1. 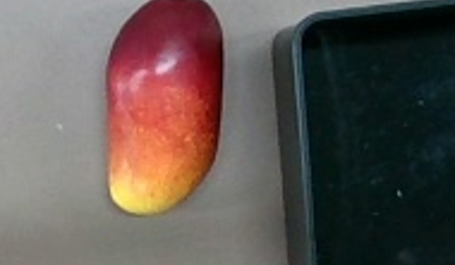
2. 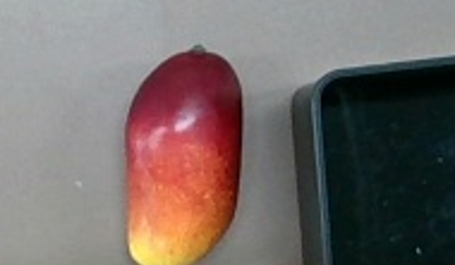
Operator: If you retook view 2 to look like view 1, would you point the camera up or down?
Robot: down
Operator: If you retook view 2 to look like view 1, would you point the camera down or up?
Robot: down
